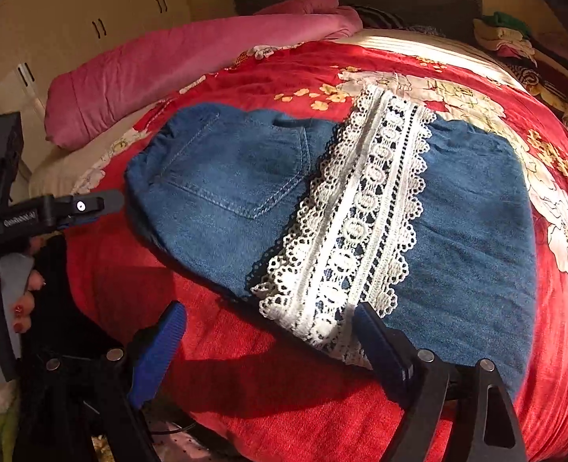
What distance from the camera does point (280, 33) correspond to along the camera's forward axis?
22.94 inches

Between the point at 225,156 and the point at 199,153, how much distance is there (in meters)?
0.02

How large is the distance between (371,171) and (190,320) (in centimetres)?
14.7

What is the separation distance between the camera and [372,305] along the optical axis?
10.7 centimetres

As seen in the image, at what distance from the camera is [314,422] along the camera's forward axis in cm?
9.8

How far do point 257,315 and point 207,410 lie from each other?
0.07 meters

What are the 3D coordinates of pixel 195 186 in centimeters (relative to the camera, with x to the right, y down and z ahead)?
(-6.1, -3.1, 15.9)

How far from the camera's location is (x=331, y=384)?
0.11m

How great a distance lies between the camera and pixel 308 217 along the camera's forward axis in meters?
0.14

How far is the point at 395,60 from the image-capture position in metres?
0.42

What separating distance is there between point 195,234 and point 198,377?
3.59 inches

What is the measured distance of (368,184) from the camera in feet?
0.45

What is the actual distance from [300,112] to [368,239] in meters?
0.20

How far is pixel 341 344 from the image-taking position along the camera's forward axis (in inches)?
3.98

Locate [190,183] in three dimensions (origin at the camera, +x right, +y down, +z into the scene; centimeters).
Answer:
(-6.5, -3.4, 15.9)

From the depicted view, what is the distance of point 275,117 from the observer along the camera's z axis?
0.22 meters

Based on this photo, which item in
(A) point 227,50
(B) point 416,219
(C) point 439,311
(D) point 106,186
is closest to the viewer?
(C) point 439,311

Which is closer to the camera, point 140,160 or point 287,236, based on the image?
point 287,236

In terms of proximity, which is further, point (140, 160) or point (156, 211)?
point (140, 160)

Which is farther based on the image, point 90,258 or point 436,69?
point 436,69

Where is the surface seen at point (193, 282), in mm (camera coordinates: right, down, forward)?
(-61, 35, 155)

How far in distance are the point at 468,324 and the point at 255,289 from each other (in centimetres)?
11.4

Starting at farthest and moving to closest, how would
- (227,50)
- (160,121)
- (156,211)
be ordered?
(227,50), (160,121), (156,211)
